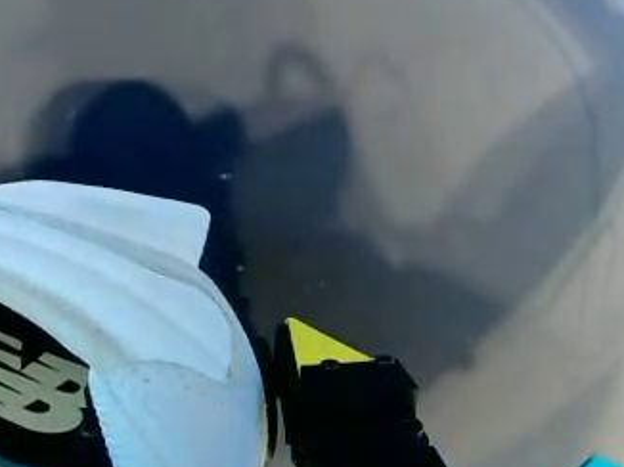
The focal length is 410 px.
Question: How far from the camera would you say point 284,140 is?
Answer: Point 284,140 sits about 16.6 cm away.

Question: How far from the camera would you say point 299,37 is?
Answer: Point 299,37 sits about 16.2 cm away.

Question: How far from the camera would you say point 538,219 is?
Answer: Point 538,219 sits about 23.2 cm away.

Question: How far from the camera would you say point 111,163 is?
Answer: Point 111,163 sits about 14.2 cm away.

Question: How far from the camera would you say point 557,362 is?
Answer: Point 557,362 sits about 26.8 cm away.

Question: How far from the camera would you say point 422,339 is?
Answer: Point 422,339 sits about 20.8 cm away.

